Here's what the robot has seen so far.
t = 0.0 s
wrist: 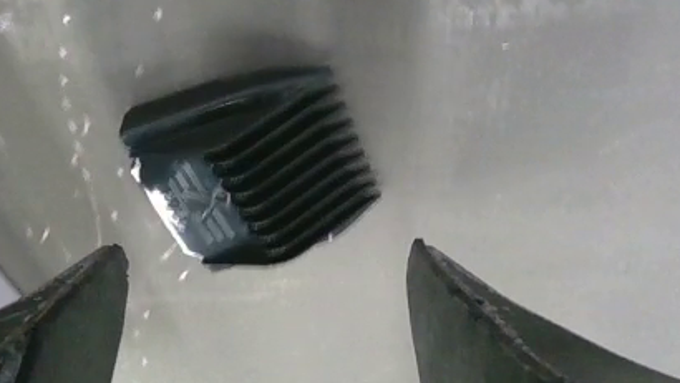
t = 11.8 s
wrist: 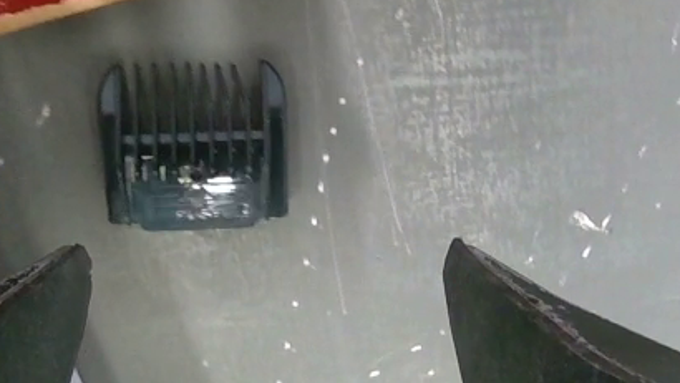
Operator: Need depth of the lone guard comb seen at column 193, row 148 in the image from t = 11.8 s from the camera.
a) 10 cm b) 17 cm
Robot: b
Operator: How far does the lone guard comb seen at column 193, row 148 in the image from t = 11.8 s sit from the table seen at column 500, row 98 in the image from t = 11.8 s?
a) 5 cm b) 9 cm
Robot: b
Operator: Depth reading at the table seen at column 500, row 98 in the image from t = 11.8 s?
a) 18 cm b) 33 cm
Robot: a
